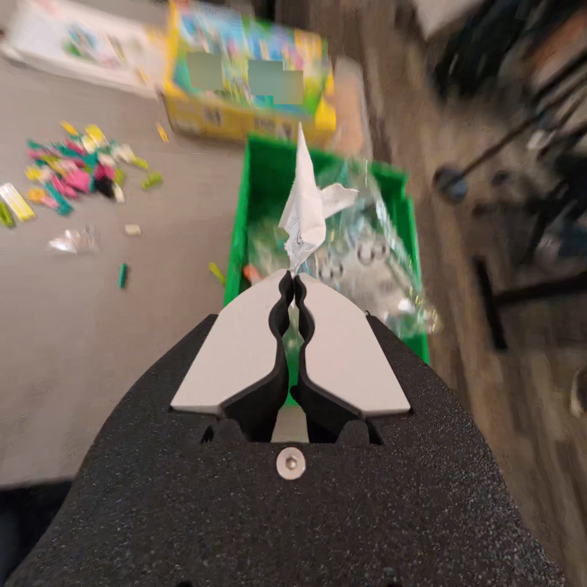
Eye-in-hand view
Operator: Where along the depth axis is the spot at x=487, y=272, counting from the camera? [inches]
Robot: 57.1 inches
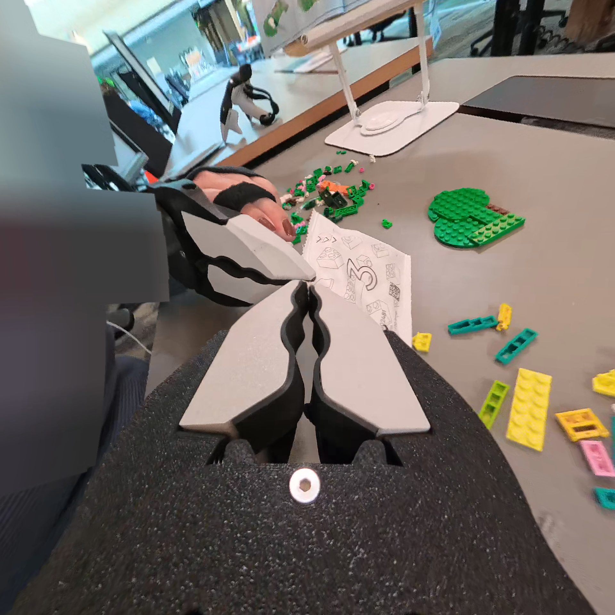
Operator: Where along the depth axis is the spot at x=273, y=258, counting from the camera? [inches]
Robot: 5.5 inches
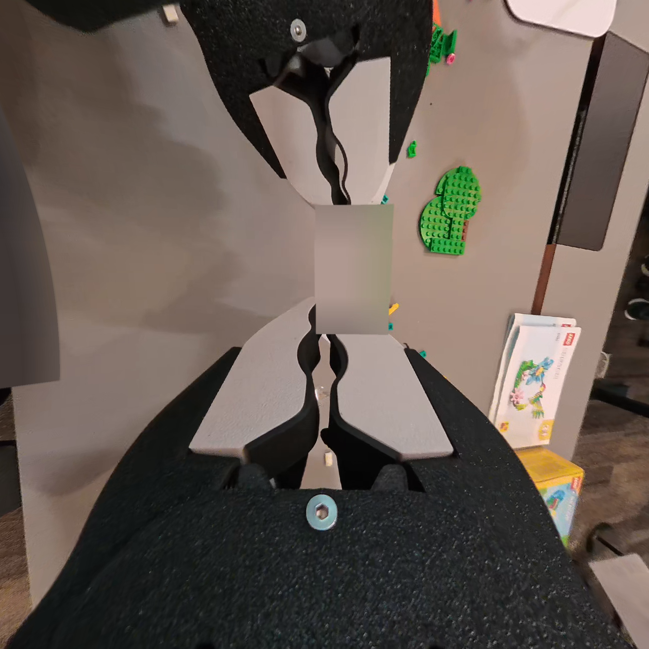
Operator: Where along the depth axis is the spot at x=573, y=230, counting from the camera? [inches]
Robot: 15.1 inches
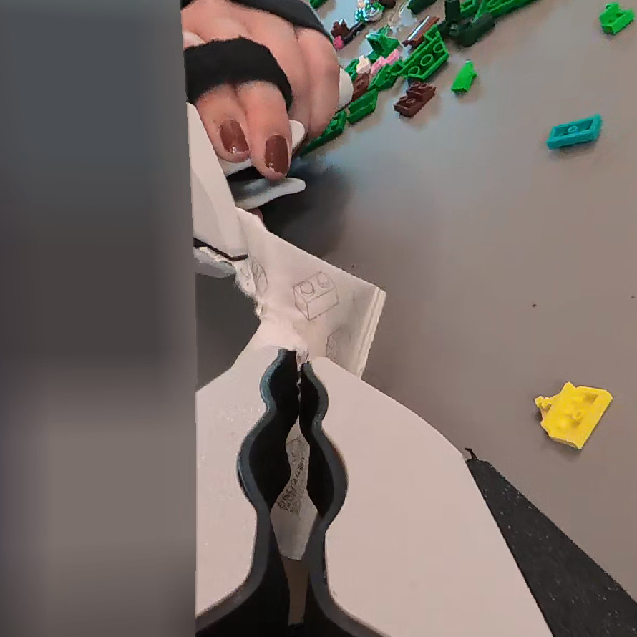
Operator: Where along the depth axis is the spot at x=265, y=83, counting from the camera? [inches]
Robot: 8.6 inches
